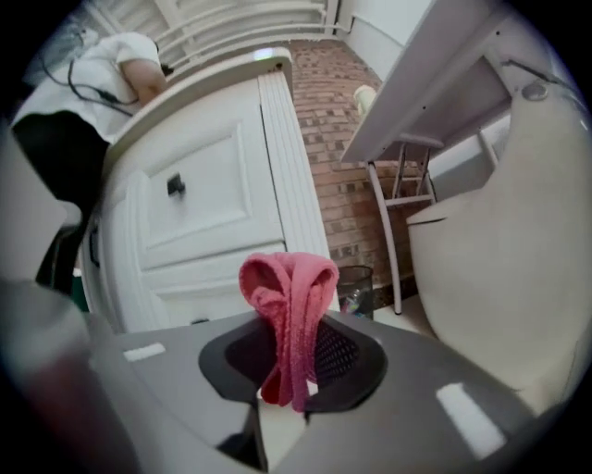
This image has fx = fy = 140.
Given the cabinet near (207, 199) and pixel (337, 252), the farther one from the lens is pixel (337, 252).
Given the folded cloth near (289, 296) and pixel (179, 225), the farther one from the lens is pixel (179, 225).
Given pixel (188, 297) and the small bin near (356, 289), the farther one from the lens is the small bin near (356, 289).
